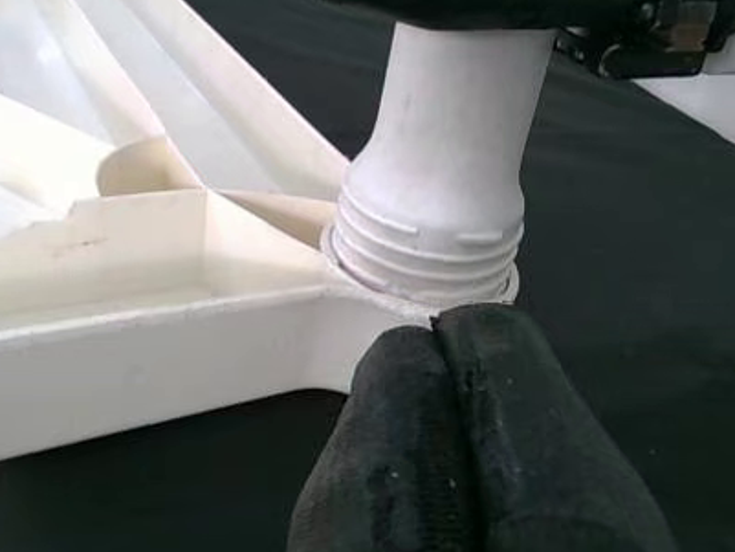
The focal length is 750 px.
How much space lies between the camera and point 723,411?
0.262 meters

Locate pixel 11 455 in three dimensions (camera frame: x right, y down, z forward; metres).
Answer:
(-0.083, 0.042, 0.173)

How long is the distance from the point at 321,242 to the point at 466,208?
43 mm

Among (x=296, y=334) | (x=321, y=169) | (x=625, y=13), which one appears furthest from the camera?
(x=321, y=169)

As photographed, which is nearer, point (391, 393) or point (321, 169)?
point (391, 393)

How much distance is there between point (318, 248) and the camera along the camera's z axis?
0.735 ft

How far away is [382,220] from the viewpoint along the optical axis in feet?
0.612

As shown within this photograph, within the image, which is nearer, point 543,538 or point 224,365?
point 543,538

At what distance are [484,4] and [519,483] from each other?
0.312 ft

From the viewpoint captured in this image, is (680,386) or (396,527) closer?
(396,527)

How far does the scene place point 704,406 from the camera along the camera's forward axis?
26.2cm

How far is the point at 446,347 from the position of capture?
3.32 inches

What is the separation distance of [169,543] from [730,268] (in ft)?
0.993

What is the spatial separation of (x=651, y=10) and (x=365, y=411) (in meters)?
0.112

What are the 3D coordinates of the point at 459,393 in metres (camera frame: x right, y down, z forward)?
(0.009, 0.012, 0.075)

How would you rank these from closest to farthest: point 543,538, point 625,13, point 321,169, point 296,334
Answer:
point 543,538 < point 625,13 < point 296,334 < point 321,169

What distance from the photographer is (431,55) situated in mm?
163

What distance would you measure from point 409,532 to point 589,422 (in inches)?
0.86

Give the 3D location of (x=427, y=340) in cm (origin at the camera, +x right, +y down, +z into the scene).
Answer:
(0.7, 0.8, 8.6)

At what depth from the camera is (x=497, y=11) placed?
133 millimetres

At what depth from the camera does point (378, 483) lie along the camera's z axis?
0.062 m

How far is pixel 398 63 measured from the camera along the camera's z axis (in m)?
0.175
